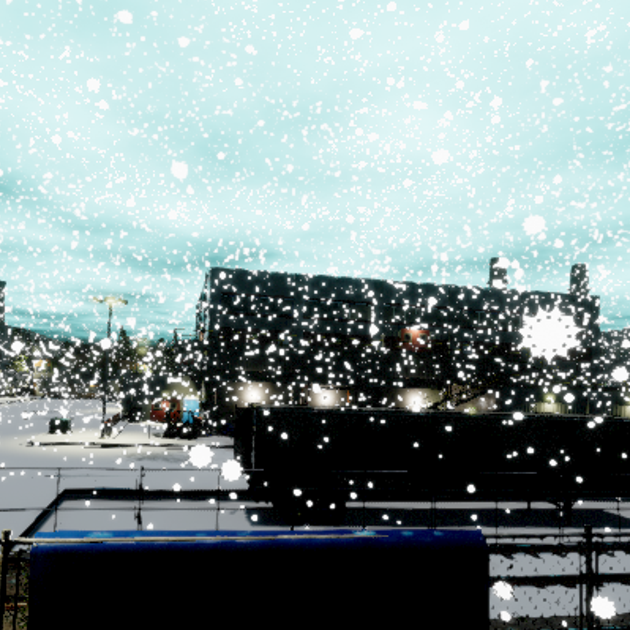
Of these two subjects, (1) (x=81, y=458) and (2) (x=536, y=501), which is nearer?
(2) (x=536, y=501)

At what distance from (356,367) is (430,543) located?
44887 millimetres

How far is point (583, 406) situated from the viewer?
46277mm

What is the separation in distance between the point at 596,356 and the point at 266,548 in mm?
60178

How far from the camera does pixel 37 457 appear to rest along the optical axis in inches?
1032

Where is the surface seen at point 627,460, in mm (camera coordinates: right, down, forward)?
(11540, 5490, 20455)

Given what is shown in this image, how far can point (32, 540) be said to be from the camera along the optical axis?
12.2 ft

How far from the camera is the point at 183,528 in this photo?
1580 cm

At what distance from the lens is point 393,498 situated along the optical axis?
22623 mm

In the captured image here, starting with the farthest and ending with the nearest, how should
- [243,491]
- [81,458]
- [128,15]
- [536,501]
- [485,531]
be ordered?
[81,458] → [536,501] → [243,491] → [485,531] → [128,15]

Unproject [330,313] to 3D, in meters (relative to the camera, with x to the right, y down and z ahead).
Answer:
(1.20, -0.14, 49.43)

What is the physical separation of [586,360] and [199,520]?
2007 inches

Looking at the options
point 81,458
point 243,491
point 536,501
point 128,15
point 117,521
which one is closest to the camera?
point 128,15

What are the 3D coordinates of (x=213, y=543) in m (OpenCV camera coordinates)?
(-0.87, 1.93, 4.11)

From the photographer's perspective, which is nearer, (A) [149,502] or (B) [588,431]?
(A) [149,502]

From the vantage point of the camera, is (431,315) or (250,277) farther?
(431,315)

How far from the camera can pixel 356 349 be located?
4610cm

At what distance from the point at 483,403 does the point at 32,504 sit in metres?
39.3

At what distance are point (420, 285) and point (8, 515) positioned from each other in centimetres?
4387

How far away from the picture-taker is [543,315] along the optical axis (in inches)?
71.5

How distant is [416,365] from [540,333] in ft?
154

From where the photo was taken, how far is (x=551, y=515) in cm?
2134

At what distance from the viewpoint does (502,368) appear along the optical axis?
2117 inches
